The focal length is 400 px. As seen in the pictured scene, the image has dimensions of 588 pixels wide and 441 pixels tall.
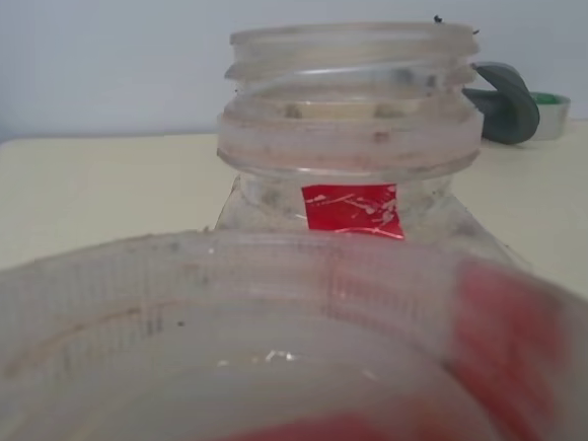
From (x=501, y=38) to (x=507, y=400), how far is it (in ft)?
1.597

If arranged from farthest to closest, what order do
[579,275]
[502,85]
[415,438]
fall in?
[502,85] → [579,275] → [415,438]

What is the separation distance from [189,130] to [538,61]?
1.528ft

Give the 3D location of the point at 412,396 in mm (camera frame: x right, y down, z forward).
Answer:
(47, 70, 157)

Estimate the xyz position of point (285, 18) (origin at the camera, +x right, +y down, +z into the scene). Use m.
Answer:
(-0.010, -0.237, 0.461)

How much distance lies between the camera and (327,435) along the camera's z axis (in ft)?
0.472

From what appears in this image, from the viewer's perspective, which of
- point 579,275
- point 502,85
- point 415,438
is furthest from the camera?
point 502,85

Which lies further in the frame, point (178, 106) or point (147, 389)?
point (178, 106)

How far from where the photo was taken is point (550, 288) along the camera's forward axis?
21.0 centimetres

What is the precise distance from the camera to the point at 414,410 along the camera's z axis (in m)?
0.153

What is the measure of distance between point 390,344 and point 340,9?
0.417m

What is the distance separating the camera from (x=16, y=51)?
44.5 centimetres

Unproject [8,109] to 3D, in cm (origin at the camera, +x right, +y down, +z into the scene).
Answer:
(-34.6, -13.4, 47.4)

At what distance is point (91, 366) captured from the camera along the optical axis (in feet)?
0.546

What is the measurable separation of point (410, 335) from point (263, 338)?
6.6 centimetres

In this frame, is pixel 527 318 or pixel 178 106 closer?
pixel 527 318

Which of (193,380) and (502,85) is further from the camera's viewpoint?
(502,85)

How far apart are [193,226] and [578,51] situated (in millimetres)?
543

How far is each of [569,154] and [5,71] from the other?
653mm

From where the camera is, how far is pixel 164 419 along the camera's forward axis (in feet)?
0.496

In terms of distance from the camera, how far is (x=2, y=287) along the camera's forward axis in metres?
0.185

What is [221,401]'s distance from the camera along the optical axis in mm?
157

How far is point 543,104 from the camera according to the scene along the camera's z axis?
0.504 m
